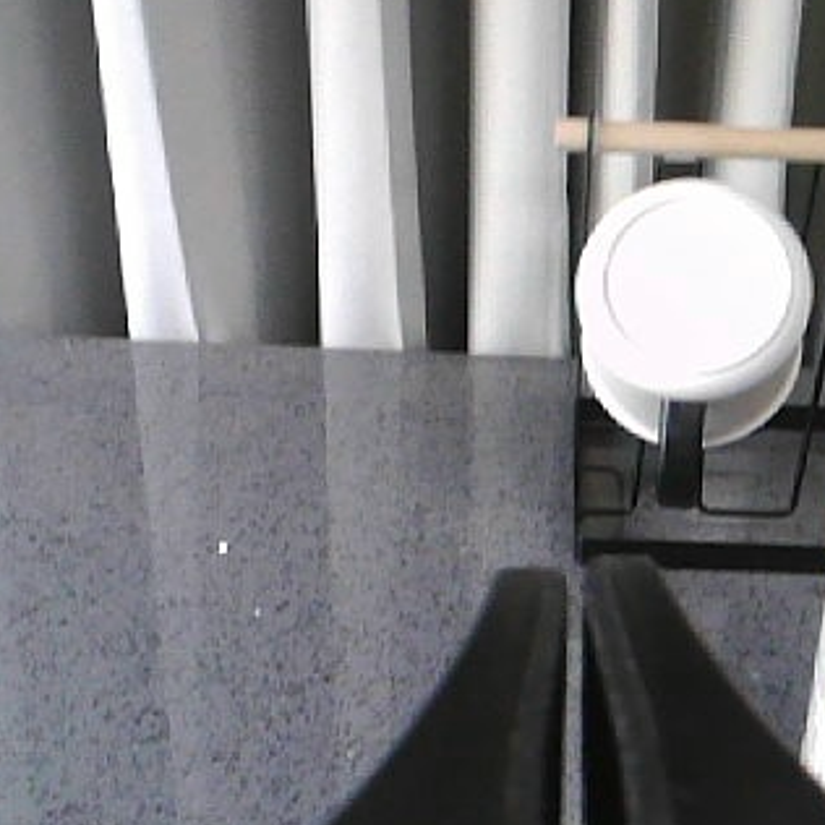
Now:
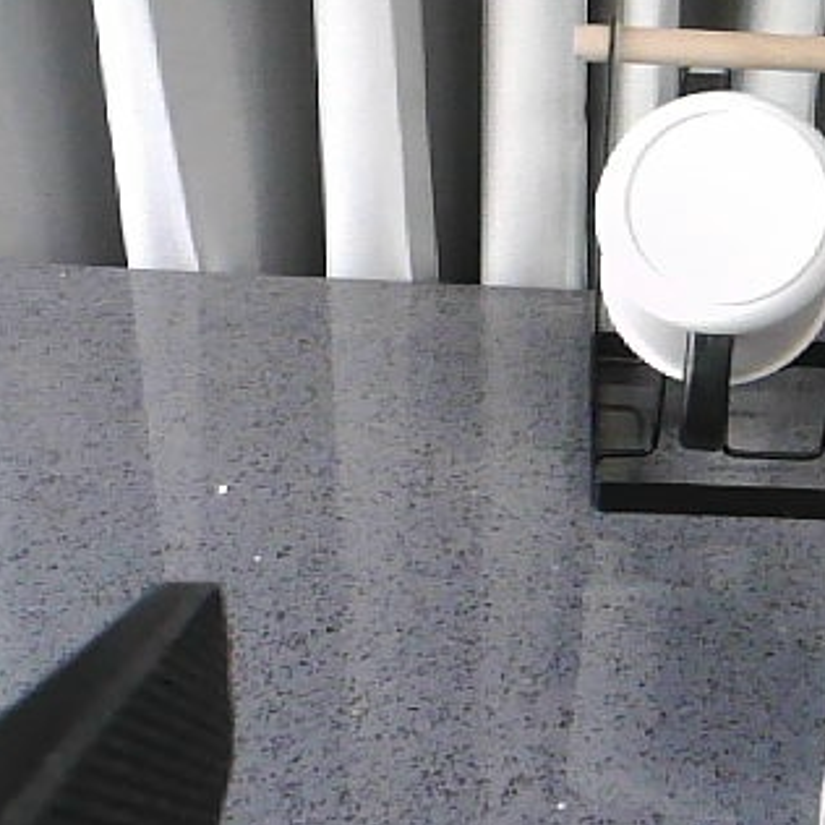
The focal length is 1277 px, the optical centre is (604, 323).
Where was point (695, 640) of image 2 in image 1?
hidden
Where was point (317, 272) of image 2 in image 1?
[312, 341]
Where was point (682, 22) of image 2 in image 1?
[657, 112]
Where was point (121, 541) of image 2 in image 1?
[127, 597]
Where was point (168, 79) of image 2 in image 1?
[173, 159]
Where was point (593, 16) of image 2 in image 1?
[574, 107]
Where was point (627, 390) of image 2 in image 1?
[608, 452]
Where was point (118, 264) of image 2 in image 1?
[121, 335]
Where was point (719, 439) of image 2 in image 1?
[694, 498]
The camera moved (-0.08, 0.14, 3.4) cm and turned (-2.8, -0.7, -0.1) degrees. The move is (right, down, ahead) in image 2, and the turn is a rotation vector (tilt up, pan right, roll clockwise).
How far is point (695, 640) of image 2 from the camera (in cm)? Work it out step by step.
Same point in image 1: hidden, so can't triangulate
Depth by eye ≈ 44.3 cm
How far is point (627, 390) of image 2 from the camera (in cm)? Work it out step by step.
Same point in image 1: (608, 452)
Lens distortion: small
Corrected for the turn = (608, 452) rotated by (2.8, 0.7, 0.1) degrees = (623, 389)
Shift in x = 623 - 627 = -4 px, too small to triangulate
Depth by eye ≈ 58.6 cm
